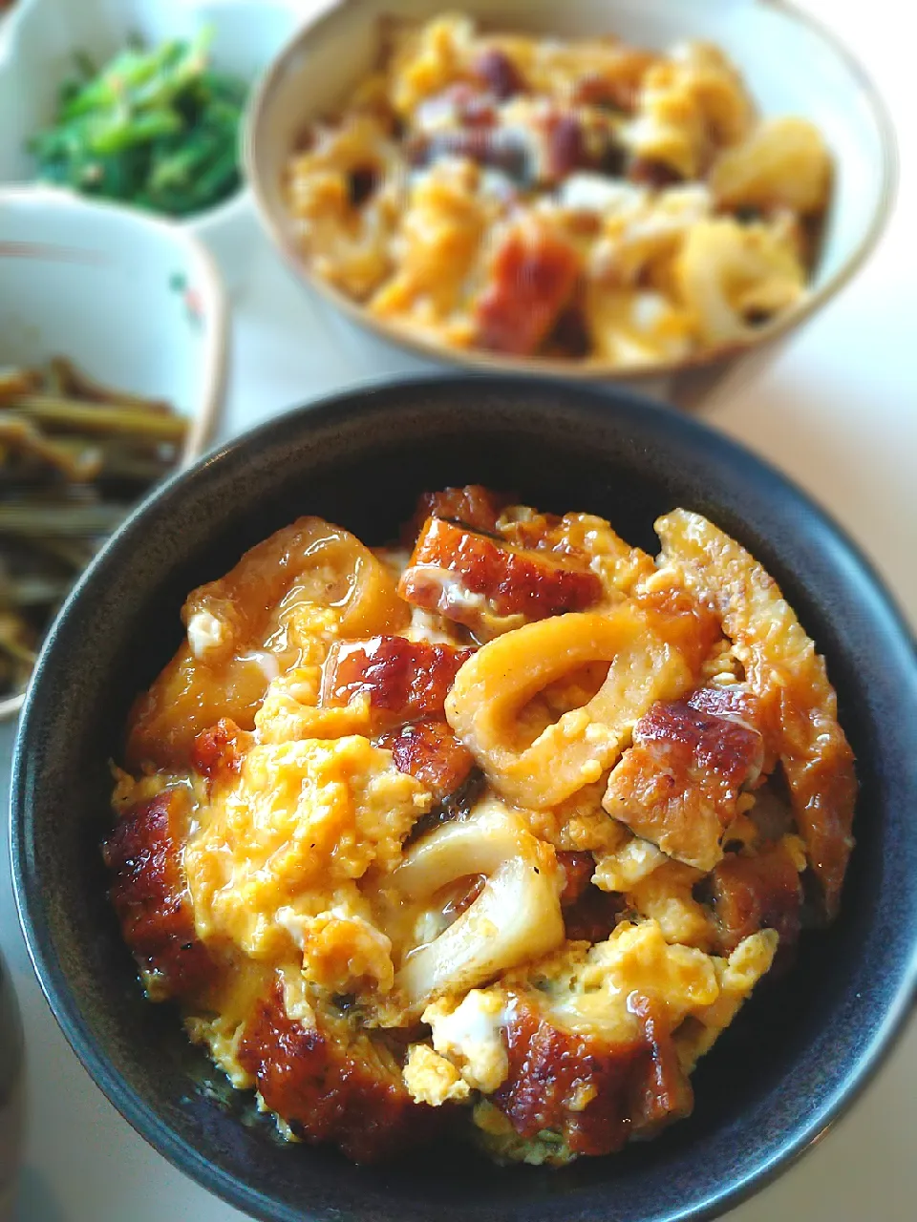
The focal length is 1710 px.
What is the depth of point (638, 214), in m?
0.417
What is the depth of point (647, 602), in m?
0.298
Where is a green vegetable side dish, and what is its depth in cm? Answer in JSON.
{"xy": [148, 131], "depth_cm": 45.9}
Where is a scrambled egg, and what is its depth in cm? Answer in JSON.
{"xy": [499, 852], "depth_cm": 28.1}
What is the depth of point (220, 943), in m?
0.285
